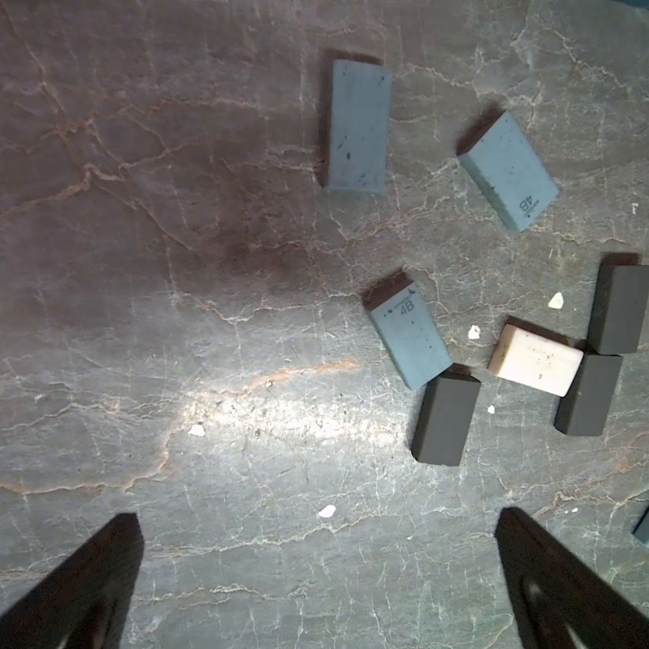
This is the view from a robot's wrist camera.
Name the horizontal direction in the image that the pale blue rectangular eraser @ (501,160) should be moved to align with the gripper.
Left
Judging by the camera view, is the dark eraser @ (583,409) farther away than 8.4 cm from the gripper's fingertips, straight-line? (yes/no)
Yes
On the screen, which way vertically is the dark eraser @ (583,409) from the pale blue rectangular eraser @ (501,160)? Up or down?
Down
